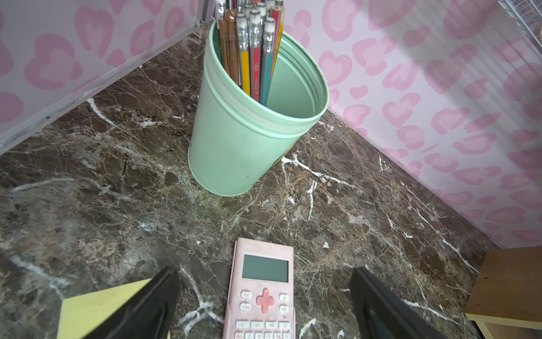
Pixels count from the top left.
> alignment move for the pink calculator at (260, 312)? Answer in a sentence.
Shift it 0.4 centimetres left and 13.0 centimetres down.
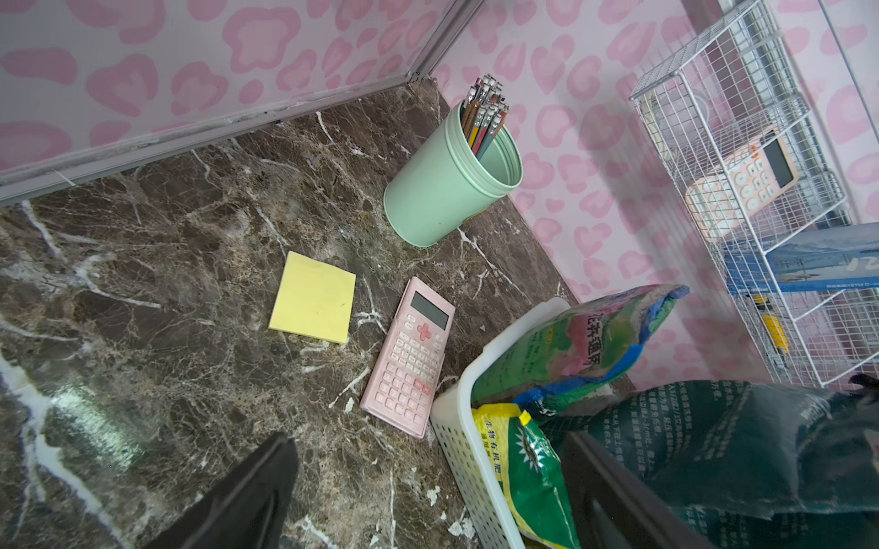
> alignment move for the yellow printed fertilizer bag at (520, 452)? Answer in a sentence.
Shift it 7.9 centimetres right and 16.3 centimetres down.
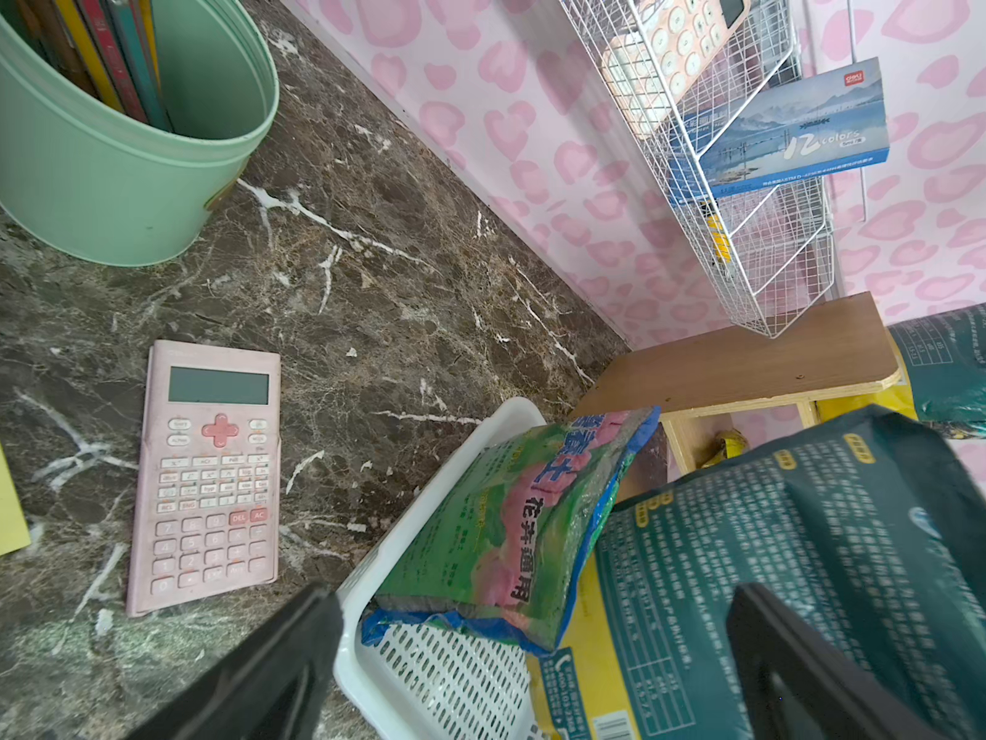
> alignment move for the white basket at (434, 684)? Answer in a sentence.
Shift it 9.5 centimetres left and 34.5 centimetres down.
